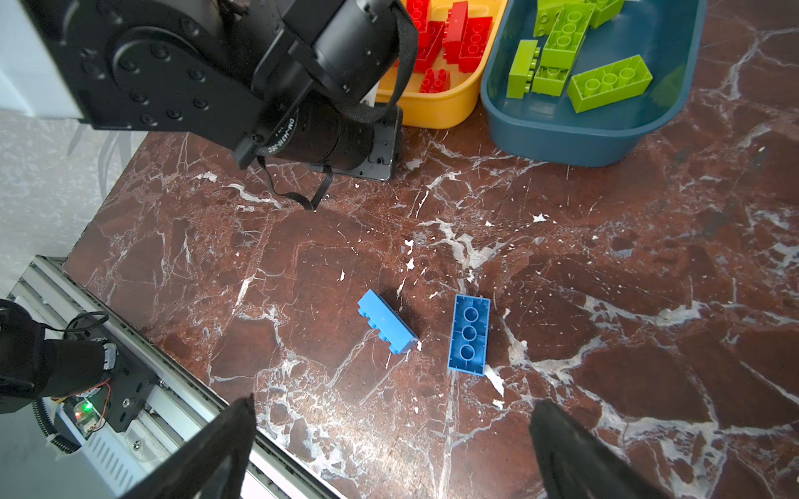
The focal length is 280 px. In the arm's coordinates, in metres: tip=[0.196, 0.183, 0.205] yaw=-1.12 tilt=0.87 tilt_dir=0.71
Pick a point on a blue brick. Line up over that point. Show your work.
Blue brick: pixel (395, 333)
Spot straight below the gripper: (445, 381)
Offset right in the picture ~ -0.041 m
Offset up in the picture ~ 0.041 m
Picture right, in the arm's axes = (cos(yaw), sin(yaw)) = (cos(-1.12), sin(-1.12)) = (0.436, -0.900)
Picture up, in the arm's axes = (-sin(yaw), cos(yaw)) = (0.900, 0.436)
Move = offset right * picture right + offset up * picture up = -0.041 * (0.436, -0.900) + 0.041 * (0.900, 0.436) = (0.019, 0.055) m
New position = tip + move = (0.196, 0.183) + (0.019, 0.055) = (0.215, 0.238) m
Length of the move = sqrt(0.019**2 + 0.055**2) = 0.058 m
Lined up already (within 0.02 m)? 0.058 >= 0.02, so no
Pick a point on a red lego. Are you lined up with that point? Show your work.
Red lego: pixel (478, 25)
Spot straight below the gripper: (445, 381)
Offset right in the picture ~ 0.075 m
Offset up in the picture ~ 0.395 m
Picture right, in the arm's axes = (cos(yaw), sin(yaw)) = (cos(-1.12), sin(-1.12)) = (0.436, -0.900)
Picture up, in the arm's axes = (-sin(yaw), cos(yaw)) = (0.900, 0.436)
Move = offset right * picture right + offset up * picture up = 0.075 * (0.436, -0.900) + 0.395 * (0.900, 0.436) = (0.388, 0.105) m
New position = tip + move = (0.196, 0.183) + (0.388, 0.105) = (0.584, 0.288) m
Length of the move = sqrt(0.388**2 + 0.105**2) = 0.402 m
Lined up (within 0.02 m)? 0.402 >= 0.02, so no
